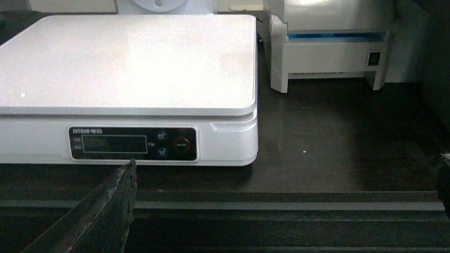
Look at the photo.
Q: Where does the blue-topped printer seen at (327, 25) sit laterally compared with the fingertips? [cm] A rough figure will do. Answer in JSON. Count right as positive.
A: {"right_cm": 9}
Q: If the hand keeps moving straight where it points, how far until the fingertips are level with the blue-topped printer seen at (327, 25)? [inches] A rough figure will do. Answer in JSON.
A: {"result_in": 16}
